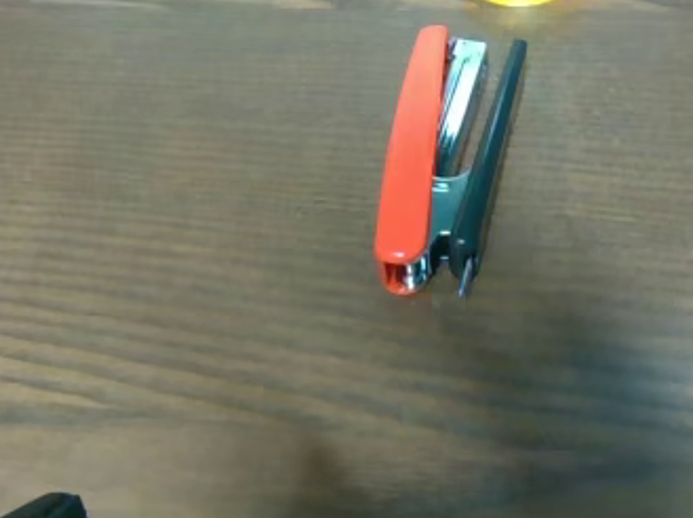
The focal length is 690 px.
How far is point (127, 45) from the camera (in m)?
0.287
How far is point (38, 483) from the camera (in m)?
0.195
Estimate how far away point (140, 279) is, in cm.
22.6
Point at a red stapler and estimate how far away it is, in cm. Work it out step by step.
Pixel: (437, 198)
Edge pixels: (389, 152), (498, 176)
Size in the image = sqrt((498 - 389)^2 + (176 - 152)^2) = 112 px
Actual size ≈ 3.6 cm
Depth = focal length * actual size / size in the image = 690 * 3.6 / 112 = 22.2 cm
